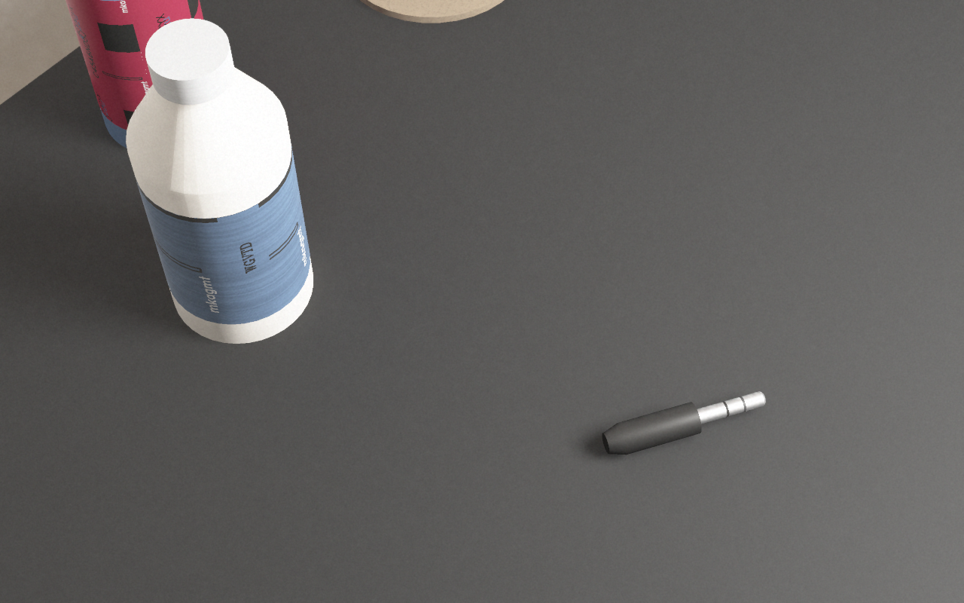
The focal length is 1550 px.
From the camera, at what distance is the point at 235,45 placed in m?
0.757

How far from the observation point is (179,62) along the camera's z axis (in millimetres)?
552

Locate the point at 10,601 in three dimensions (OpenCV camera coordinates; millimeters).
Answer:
(-181, 115, 596)

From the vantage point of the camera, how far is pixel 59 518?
2.018 ft

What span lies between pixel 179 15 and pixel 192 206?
119 mm

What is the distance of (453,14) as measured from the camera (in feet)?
2.501

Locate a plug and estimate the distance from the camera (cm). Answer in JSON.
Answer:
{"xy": [672, 423], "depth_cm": 62.3}

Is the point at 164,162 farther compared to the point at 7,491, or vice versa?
the point at 7,491

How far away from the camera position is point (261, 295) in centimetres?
63.6

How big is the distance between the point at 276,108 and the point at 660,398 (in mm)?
197

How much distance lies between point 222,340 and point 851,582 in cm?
27.5

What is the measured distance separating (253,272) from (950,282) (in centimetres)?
30.0

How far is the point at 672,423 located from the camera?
62.3 cm

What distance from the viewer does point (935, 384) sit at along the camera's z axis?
2.121 feet

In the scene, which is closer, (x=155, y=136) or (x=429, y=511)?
(x=155, y=136)

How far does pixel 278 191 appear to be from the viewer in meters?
0.598

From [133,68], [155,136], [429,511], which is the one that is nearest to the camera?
[155,136]

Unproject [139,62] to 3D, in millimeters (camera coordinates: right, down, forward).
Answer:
(-147, -103, 668)
